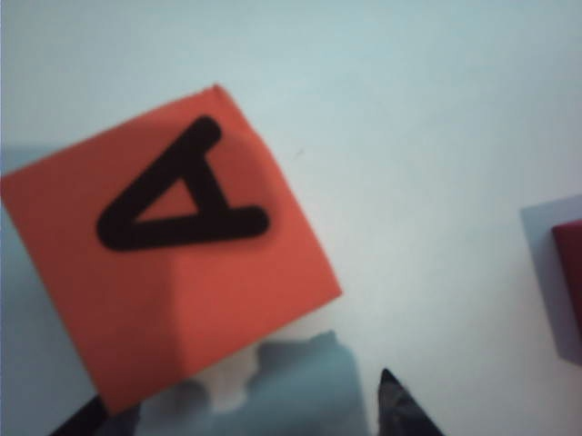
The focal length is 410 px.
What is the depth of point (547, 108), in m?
0.140
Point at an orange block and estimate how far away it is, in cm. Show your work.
Position in the image: (170, 241)
Opposite edges: (52, 299), (284, 182)
Apparent span = √((284 − 52)² + (299 − 182)²) = 260 px
Physical span ≈ 4.6 cm
Distance = focal length × physical span / apparent span = 410 × 4.6 / 260 = 7.3 cm
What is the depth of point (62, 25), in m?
0.129
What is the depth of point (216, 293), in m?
0.076
